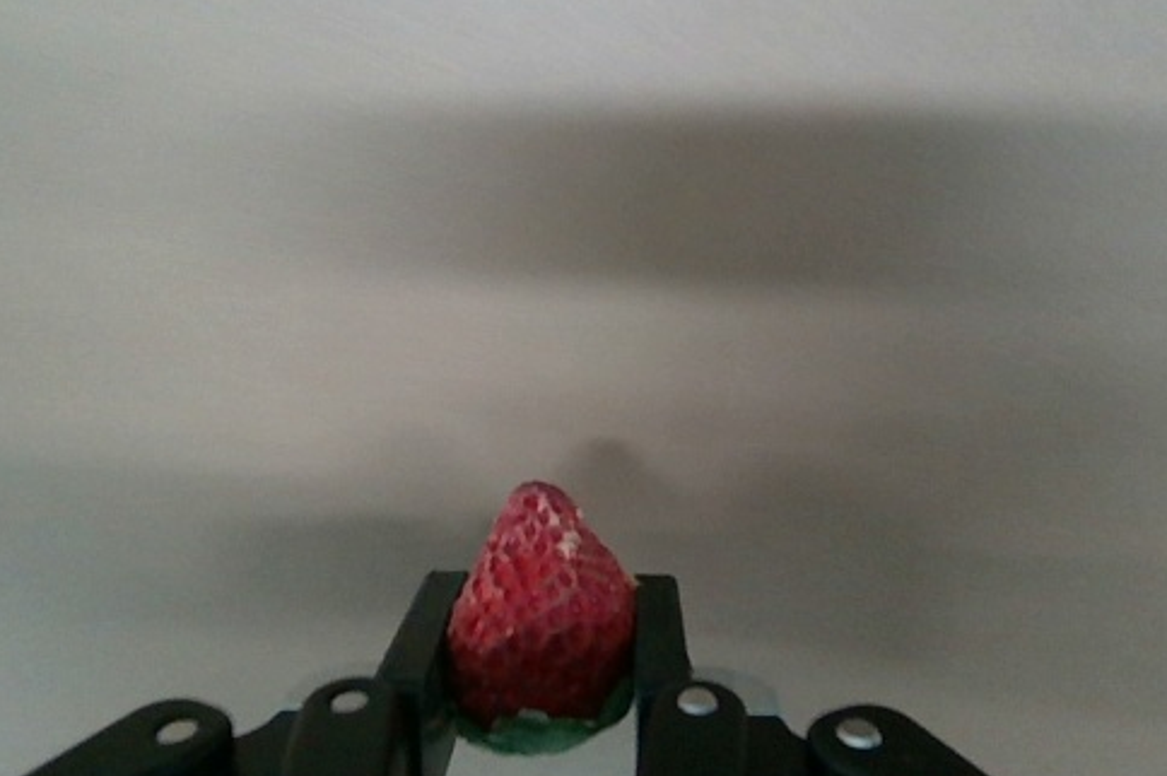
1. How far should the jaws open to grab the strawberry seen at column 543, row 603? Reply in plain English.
2.8 centimeters
